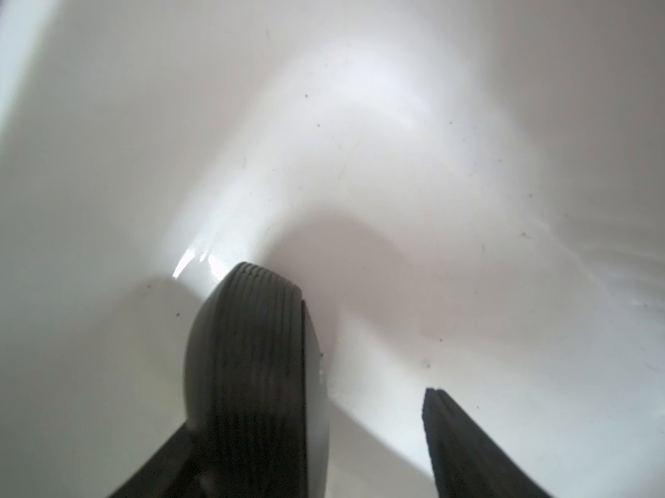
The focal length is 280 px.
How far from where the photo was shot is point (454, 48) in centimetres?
9.0

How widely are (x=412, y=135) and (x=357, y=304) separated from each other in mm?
64

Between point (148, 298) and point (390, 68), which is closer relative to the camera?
point (390, 68)

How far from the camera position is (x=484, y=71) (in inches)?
3.61

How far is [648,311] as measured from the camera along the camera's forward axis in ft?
0.366

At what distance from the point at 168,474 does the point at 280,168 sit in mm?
86

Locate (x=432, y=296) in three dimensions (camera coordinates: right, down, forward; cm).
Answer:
(4.0, 1.8, 11.4)

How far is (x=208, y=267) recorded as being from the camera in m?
0.114

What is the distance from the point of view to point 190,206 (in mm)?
107

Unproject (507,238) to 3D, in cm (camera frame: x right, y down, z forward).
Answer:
(6.7, -0.4, 10.6)

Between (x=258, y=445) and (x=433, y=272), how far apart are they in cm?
8.1

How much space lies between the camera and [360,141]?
99mm

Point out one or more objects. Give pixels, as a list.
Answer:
- black mouse [251,370]

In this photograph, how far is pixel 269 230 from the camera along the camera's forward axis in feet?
0.357

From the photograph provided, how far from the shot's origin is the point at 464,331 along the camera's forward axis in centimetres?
11.7

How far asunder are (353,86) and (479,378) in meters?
0.123

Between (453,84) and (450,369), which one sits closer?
(453,84)
